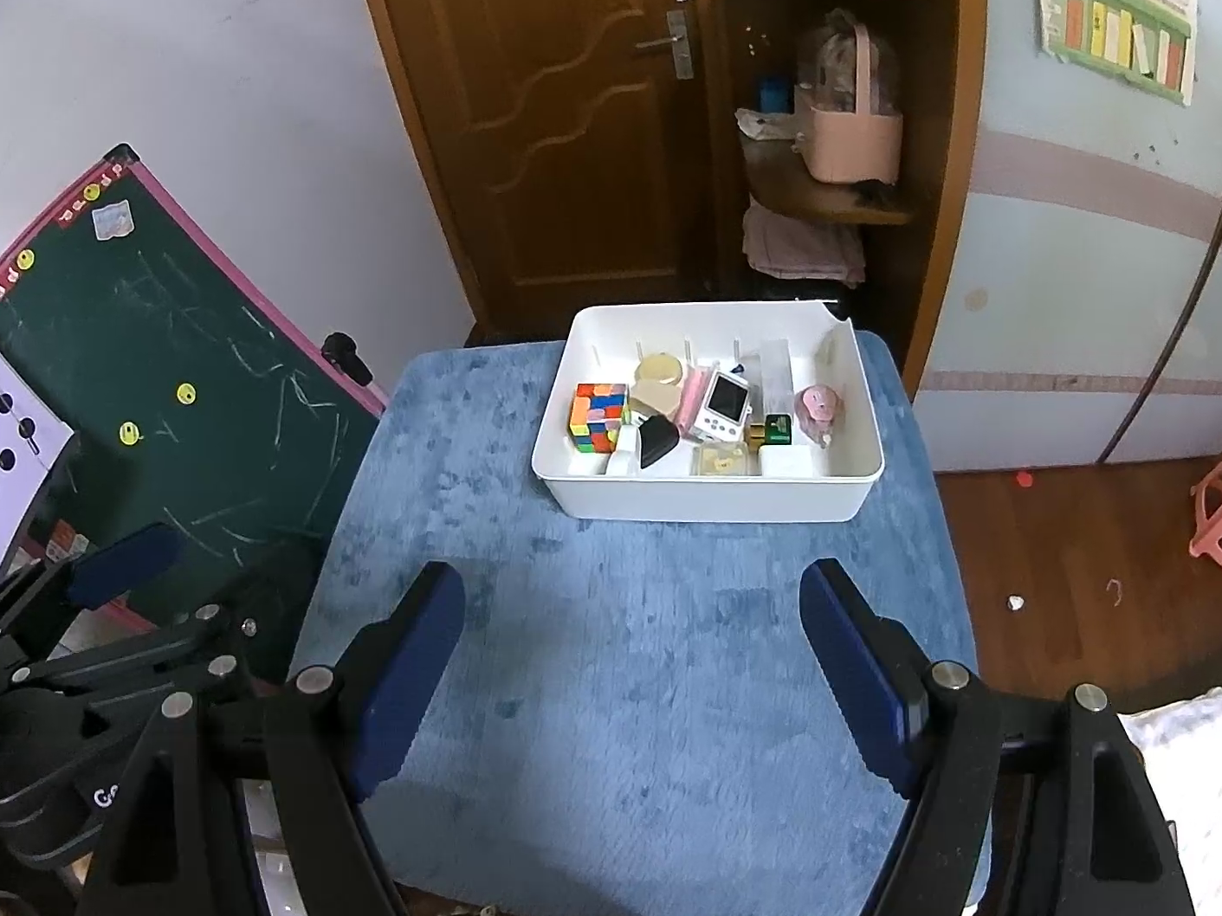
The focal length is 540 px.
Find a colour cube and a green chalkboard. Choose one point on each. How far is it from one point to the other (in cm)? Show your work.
Colour cube: pixel (599, 409), depth ≈ 52.7 cm
Green chalkboard: pixel (243, 448), depth ≈ 56.9 cm
Offset in the image plane ≈ 48.3 cm
Depth offset = 56.9 − 52.7 = 4.2 cm
Straight-line distance = √(offset in the image plane² + depth offset²) = √(48.3² + 4.2²) = 48.5 cm
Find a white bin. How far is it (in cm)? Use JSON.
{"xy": [609, 339], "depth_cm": 62.1}
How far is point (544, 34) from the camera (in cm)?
104.5
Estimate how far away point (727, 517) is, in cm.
47.1
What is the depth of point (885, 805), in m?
0.293
